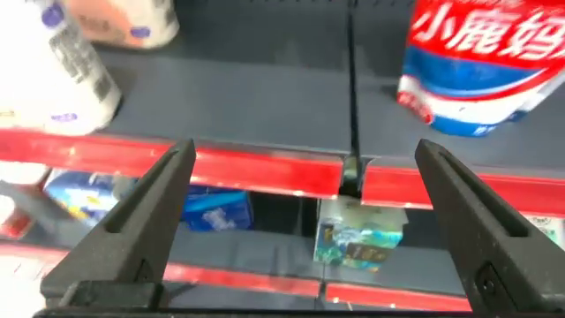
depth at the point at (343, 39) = 38.1 cm.
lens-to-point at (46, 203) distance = 70.2 cm.
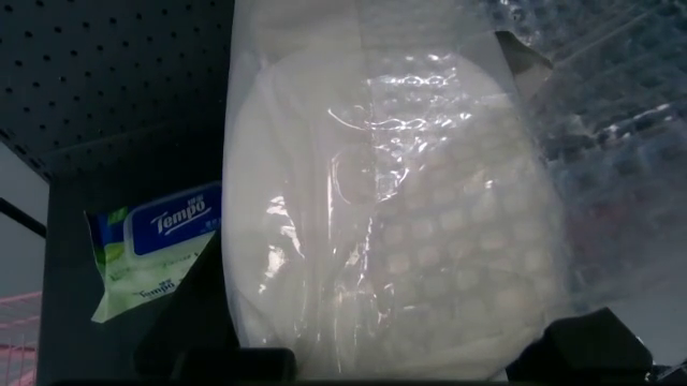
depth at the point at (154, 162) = 45.9 cm.
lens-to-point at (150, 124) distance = 44.3 cm.
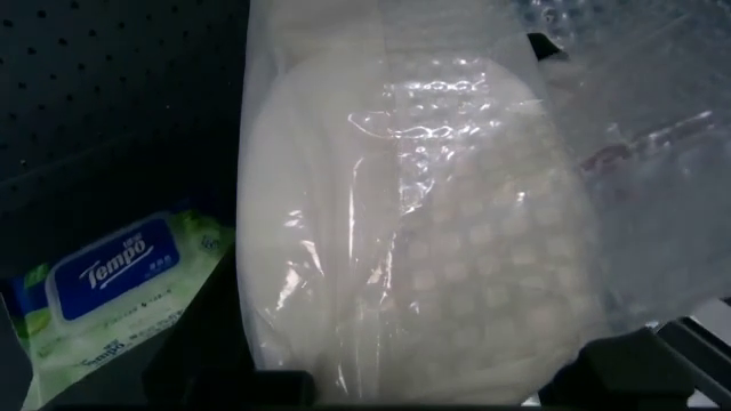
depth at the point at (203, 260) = 31.2 cm.
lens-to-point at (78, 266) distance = 30.9 cm.
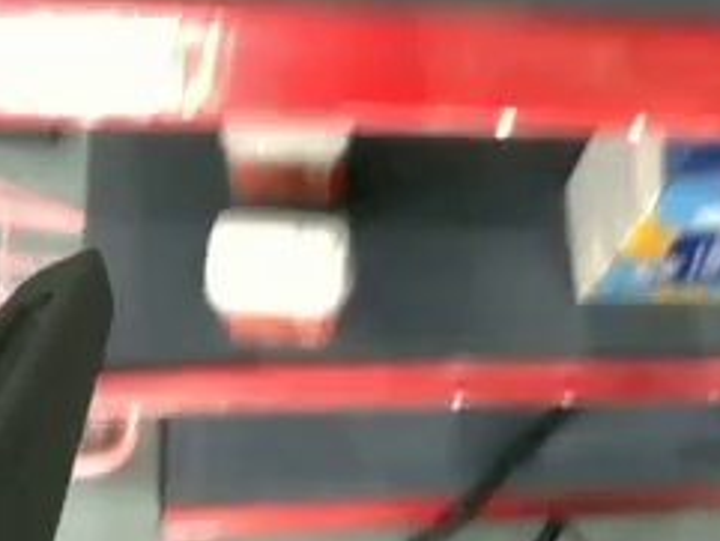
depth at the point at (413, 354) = 67.0 cm.
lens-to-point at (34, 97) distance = 30.6 cm.
